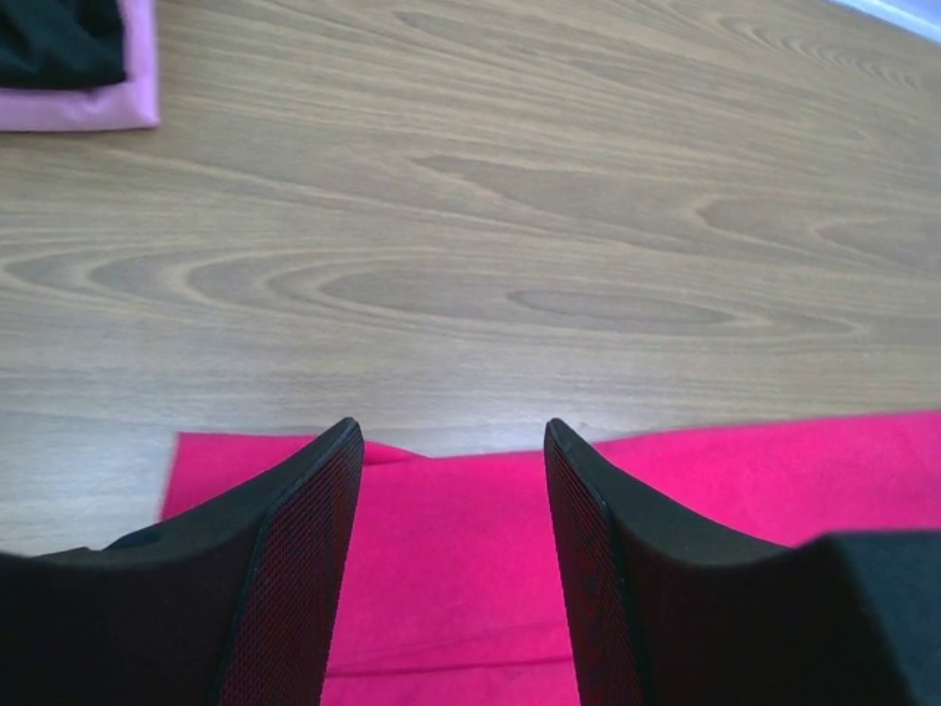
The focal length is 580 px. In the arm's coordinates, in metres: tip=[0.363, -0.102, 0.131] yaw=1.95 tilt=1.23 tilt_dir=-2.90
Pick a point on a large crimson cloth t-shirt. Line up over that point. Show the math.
Large crimson cloth t-shirt: at (452, 617)
Going straight down, the gripper lands at: (365, 481)
Offset right in the image ≈ 0.040 m
Offset up in the image ≈ -0.055 m
Image right, in the arm's axes = (cos(yaw), sin(yaw)) = (cos(1.95), sin(1.95)) = (-0.370, 0.929)
Image up, in the arm's axes = (-sin(yaw), cos(yaw)) = (-0.929, -0.370)
Move = offset right * image right + offset up * image up = 0.040 * (-0.370, 0.929) + (-0.055) * (-0.929, -0.370) = (0.036, 0.058) m
New position = tip + move = (0.363, -0.102) + (0.036, 0.058) = (0.399, -0.044) m
Length of the move = sqrt(0.036^2 + 0.058^2) = 0.068 m
Lined up to begin with (within 0.02 m)? 0.068 >= 0.02, so no
